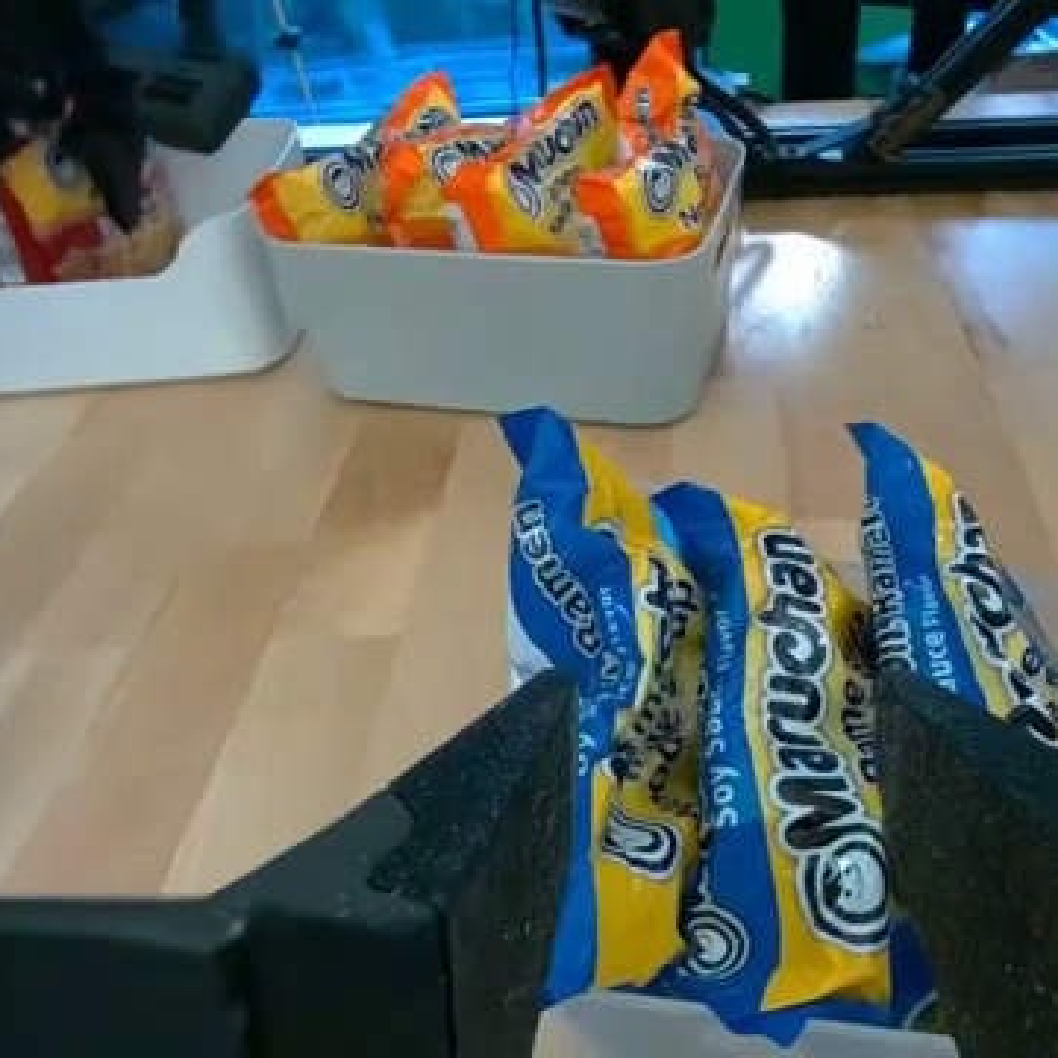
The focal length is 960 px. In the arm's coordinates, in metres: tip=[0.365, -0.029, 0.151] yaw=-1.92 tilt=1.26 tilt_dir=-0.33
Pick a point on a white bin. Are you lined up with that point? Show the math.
White bin: at (186, 321)
Where the gripper would land if lowered straight down: (715, 1004)
Offset right in the picture ≈ -0.220 m
Offset up in the picture ≈ 0.324 m
Picture right, in the arm's axes = (cos(yaw), sin(yaw)) = (cos(-1.92), sin(-1.92)) = (-0.342, -0.940)
Picture up, in the arm's axes = (-sin(yaw), cos(yaw)) = (0.940, -0.342)
Move = offset right × picture right + offset up × picture up = -0.220 × (-0.342, -0.940) + 0.324 × (0.940, -0.342) = (0.380, 0.096) m
Goal = tip + move = (0.365, -0.029) + (0.380, 0.096) = (0.745, 0.067) m
Length of the move = √(0.380² + 0.096²) = 0.392 m
Lined up (within 0.02 m)? 0.392 ≥ 0.02, so no
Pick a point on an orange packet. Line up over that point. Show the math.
Orange packet: at (512, 189)
Where the gripper would land if lowered straight down: (715, 1004)
Offset right in the picture ≈ -0.061 m
Offset up in the picture ≈ 0.298 m
Picture right, in the arm's axes = (cos(yaw), sin(yaw)) = (cos(-1.92), sin(-1.92)) = (-0.342, -0.940)
Picture up, in the arm's axes = (-sin(yaw), cos(yaw)) = (0.940, -0.342)
Move = offset right × picture right + offset up × picture up = -0.061 × (-0.342, -0.940) + 0.298 × (0.940, -0.342) = (0.301, -0.045) m
Goal = tip + move = (0.365, -0.029) + (0.301, -0.045) = (0.666, -0.074) m
Length of the move = √(0.301² + (-0.045)²) = 0.304 m
Already lined up (within 0.02 m)? 0.304 ≥ 0.02, so no
